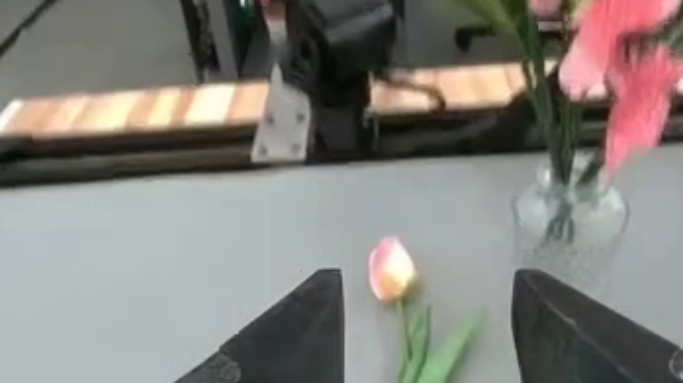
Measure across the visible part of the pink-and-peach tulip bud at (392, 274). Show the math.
Real size: about 4.6 cm
Opposite edges: (392, 237), (392, 301)
Size in the image = 301 - 237 = 64 px
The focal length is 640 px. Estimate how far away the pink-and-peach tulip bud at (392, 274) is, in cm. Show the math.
Depth = focal length * real size / size in the image = 640 * 4.6 / 64 = 46.0 cm
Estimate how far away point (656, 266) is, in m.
0.456
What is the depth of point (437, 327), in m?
0.428
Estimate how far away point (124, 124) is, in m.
0.676
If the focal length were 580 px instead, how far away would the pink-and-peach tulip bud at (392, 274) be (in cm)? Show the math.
Depth = focal length * real size / size in the image = 580 * 4.6 / 64 = 41.7 cm
